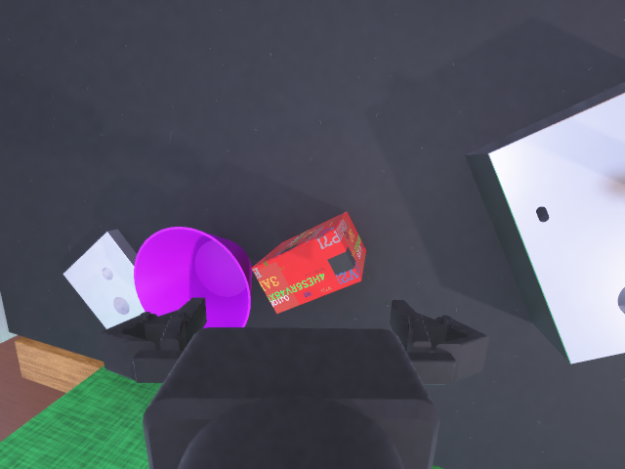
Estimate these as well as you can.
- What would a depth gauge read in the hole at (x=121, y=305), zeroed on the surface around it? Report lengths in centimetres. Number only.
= 0.9
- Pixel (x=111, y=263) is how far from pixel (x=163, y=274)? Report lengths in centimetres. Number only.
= 9.7
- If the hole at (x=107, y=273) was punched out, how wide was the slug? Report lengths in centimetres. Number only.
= 1.7
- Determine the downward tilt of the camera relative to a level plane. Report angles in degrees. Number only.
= 70
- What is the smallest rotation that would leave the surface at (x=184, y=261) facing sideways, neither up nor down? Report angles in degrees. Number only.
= 24
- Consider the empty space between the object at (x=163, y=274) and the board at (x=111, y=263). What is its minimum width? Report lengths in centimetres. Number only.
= 4.7
